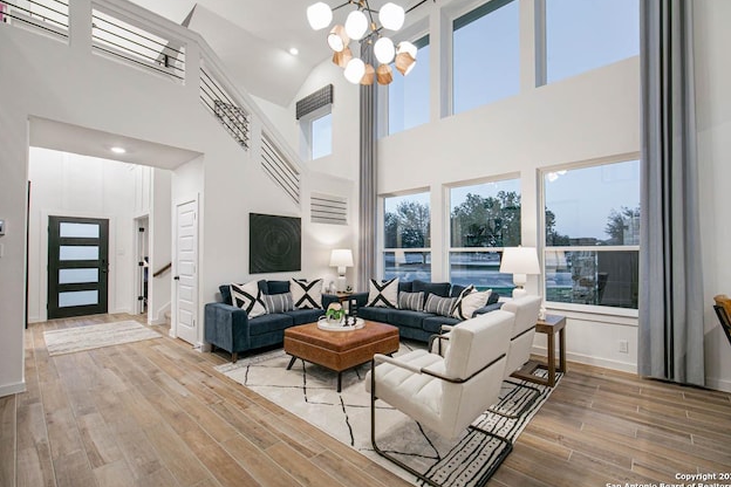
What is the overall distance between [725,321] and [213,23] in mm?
7872

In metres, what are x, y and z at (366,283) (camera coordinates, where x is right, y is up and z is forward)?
(0.01, -0.72, 5.97)

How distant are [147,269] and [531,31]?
8057 mm

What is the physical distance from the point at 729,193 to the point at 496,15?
3687 mm

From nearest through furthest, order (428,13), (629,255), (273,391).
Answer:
1. (273,391)
2. (629,255)
3. (428,13)

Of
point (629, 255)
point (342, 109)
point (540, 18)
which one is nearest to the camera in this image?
point (629, 255)

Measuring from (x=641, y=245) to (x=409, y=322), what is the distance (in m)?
2.67

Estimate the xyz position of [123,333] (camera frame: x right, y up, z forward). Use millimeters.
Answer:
(-3819, -1415, 5300)

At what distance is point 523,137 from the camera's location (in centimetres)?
431

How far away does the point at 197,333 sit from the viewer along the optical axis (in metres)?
4.42

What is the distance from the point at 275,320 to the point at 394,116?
4.14 m

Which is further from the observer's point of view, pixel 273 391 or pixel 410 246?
pixel 410 246

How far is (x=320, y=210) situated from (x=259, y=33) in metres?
3.55

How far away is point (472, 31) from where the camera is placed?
201 inches

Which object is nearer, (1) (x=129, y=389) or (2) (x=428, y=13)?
(1) (x=129, y=389)

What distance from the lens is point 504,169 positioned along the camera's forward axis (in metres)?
4.47

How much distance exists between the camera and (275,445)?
2242 millimetres

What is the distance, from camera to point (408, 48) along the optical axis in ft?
10.3

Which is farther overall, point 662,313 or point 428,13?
point 428,13

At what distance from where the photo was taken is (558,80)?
408cm

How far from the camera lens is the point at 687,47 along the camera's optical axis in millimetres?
3129

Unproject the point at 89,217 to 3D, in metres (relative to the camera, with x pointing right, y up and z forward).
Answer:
(-5.59, 0.54, 6.80)

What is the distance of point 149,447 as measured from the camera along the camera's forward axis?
2226 millimetres
